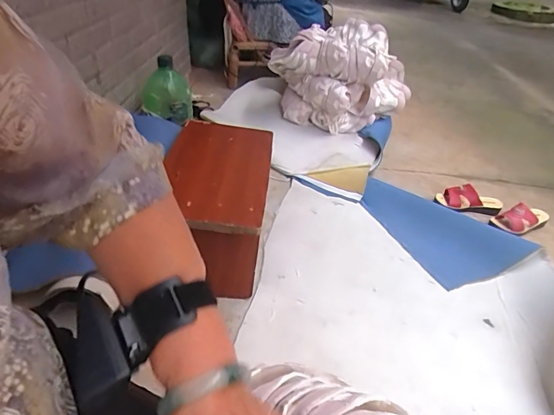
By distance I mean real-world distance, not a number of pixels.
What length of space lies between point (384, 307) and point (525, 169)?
3.108 feet

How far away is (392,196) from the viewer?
1.324 metres

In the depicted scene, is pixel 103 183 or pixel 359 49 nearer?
pixel 103 183

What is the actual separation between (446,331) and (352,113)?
953 millimetres

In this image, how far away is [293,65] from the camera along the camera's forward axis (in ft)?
5.279

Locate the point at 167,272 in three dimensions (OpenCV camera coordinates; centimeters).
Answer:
(-7.8, 4.6, 31.0)

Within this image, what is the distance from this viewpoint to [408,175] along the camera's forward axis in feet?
4.911

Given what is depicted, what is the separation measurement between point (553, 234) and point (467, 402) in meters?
0.725

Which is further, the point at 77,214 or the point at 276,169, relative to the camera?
the point at 276,169

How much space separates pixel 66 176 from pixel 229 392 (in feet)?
0.592

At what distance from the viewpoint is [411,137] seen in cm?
166.3

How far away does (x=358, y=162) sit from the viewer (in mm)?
1456

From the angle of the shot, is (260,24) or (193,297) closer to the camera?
(193,297)

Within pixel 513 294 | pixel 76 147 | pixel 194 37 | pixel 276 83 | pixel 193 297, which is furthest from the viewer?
pixel 194 37

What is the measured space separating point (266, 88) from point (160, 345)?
68.49 inches

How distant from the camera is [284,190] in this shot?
135.8 cm

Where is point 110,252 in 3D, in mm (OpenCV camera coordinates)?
(-117, 32, 307)

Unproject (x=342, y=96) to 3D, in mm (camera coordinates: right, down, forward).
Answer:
(248, -421, 1538)

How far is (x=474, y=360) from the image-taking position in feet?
2.918

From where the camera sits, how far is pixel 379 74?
4.932ft

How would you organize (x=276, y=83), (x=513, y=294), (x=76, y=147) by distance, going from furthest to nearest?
1. (x=276, y=83)
2. (x=513, y=294)
3. (x=76, y=147)

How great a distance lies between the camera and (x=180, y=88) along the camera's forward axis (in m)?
1.353

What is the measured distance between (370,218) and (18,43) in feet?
3.714
